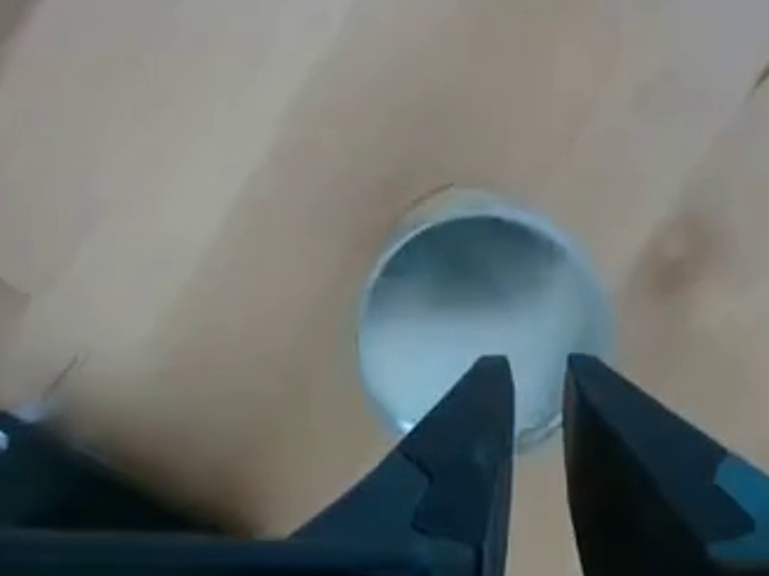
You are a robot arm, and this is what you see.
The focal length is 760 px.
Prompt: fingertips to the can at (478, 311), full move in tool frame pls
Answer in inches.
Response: 0.2 inches left; 1.1 inches down; 3.5 inches forward

